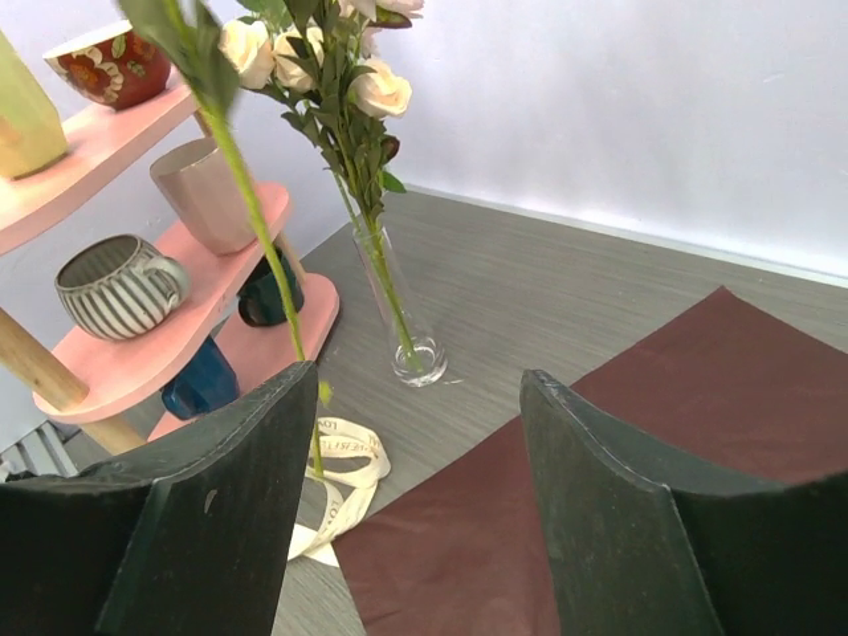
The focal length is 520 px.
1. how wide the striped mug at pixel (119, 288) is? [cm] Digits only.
9.9
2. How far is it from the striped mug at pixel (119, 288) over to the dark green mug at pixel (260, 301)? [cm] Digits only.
24.2
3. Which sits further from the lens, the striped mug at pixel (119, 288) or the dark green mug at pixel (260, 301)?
dark green mug
